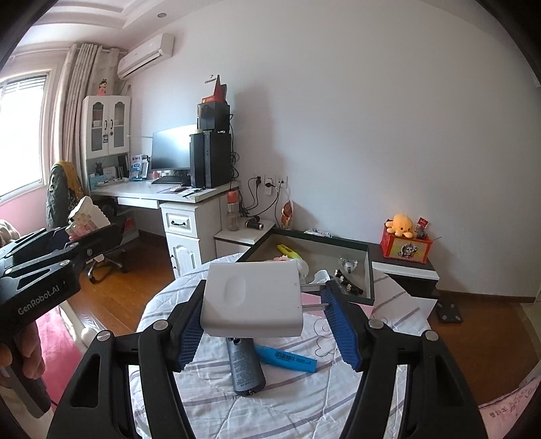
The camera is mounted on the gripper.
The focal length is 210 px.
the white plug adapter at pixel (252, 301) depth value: 9.3 centimetres
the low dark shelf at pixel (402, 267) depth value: 104.3 centimetres
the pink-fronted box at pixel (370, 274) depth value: 39.2 centimetres
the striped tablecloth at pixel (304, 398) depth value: 20.1 centimetres
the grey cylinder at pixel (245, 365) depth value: 23.8 centimetres
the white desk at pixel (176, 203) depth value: 115.4 centimetres
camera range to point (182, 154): 146.2 centimetres
